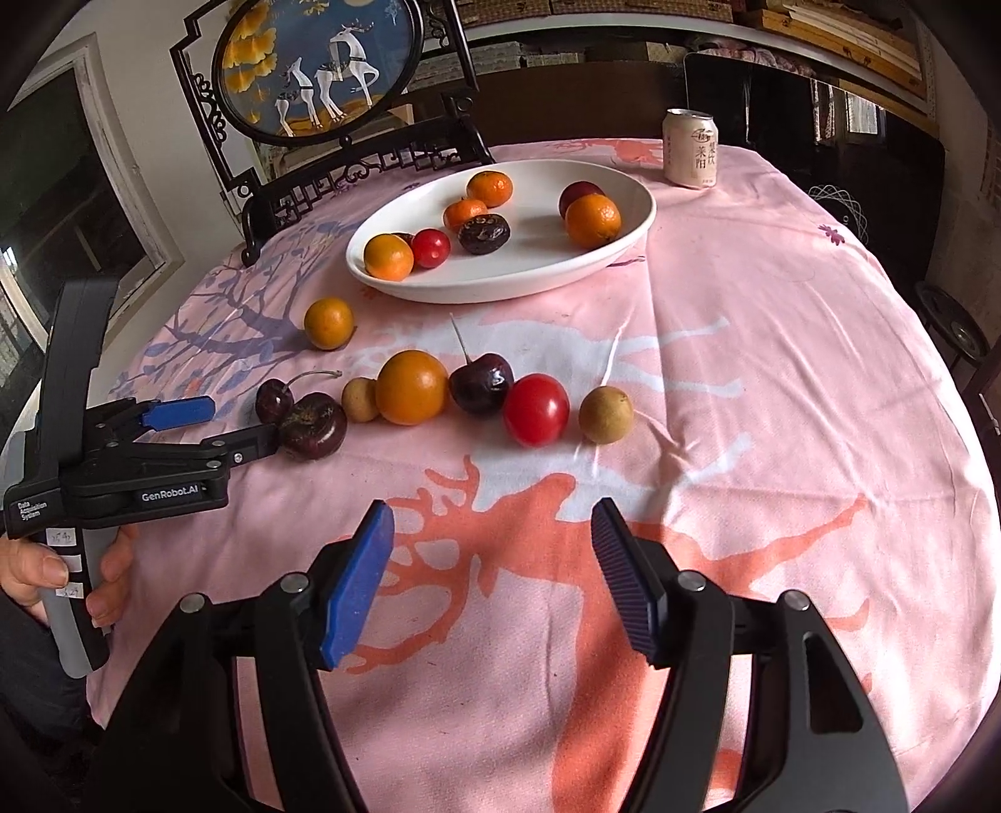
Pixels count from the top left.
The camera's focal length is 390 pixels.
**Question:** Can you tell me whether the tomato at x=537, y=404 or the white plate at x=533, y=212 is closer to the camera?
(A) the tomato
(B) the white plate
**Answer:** A

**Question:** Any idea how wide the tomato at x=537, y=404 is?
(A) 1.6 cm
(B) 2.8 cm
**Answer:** B

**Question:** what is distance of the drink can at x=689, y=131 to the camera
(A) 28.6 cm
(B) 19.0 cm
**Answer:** A

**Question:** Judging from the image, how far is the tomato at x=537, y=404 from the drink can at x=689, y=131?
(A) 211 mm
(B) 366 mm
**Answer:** B

